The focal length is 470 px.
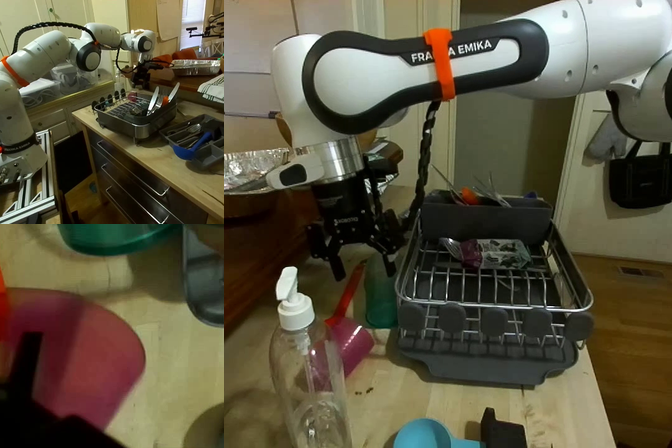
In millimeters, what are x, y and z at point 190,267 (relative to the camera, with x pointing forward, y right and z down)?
(272, 45, -40)

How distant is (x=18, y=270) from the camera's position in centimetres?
26.5

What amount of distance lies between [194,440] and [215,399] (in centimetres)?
3.9

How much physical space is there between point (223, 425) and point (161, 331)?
0.112m

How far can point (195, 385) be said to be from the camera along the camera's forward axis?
1.165 feet

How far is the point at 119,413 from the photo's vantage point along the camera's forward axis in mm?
349

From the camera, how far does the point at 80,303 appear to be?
0.278m

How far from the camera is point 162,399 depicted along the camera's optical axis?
1.160 ft

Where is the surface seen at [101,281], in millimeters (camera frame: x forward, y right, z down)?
(289, -7, -34)

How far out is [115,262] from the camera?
284 millimetres

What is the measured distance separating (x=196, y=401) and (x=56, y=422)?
27.8 centimetres

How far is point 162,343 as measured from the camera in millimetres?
327

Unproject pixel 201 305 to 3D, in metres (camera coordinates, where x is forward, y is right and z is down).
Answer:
(0.288, 0.054, -0.019)

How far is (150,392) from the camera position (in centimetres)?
34.7

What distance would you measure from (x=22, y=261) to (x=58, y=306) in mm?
33

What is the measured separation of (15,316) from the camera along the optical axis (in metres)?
0.265
